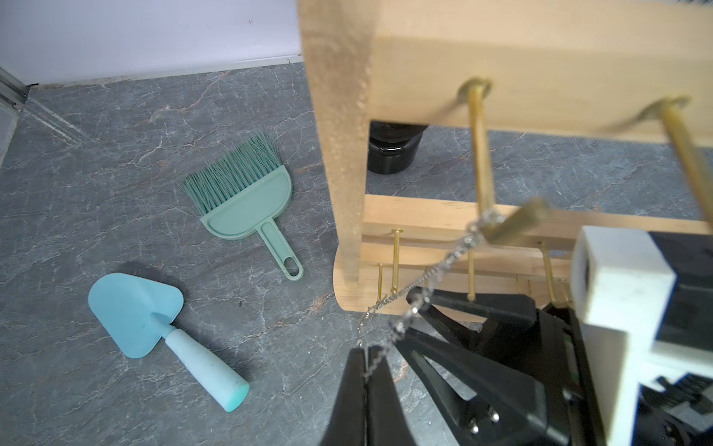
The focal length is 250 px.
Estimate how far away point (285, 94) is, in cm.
39.5
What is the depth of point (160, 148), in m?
0.358
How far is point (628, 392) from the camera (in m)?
0.105
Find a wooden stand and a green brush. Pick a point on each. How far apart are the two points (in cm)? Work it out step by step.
Wooden stand: pixel (578, 62), depth ≈ 5.1 cm
Green brush: pixel (238, 191), depth ≈ 32.9 cm
Gap in the image plane ≈ 20.4 cm
Depth gap = 32.9 - 5.1 = 27.8 cm
Straight-line distance = √(gap in the image plane² + depth gap²) = √(20.4² + 27.8²) = 34.5 cm
